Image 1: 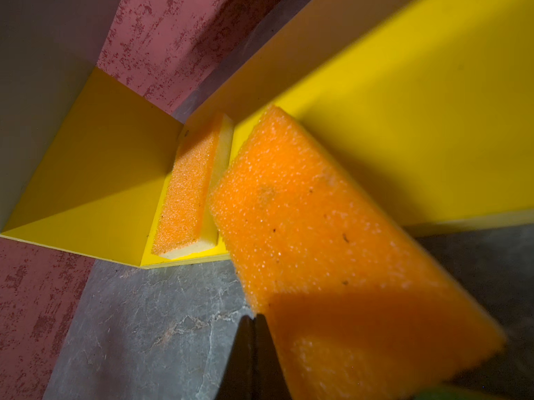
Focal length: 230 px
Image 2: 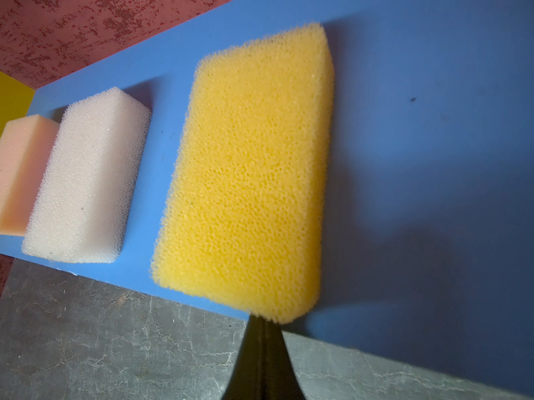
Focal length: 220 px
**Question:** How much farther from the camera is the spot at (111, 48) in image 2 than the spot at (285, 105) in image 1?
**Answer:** 20.7 centimeters.

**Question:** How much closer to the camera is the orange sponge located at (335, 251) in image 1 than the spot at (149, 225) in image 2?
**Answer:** 5.5 centimeters.

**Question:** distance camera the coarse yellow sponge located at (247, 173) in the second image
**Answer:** 9.2 centimeters.

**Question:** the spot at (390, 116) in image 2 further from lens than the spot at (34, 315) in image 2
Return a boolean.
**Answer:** False

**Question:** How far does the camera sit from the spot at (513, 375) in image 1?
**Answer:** 7.3 centimeters.

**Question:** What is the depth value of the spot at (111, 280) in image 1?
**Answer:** 34.7 centimeters.

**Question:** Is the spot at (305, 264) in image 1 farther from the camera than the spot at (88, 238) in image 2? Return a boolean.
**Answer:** False

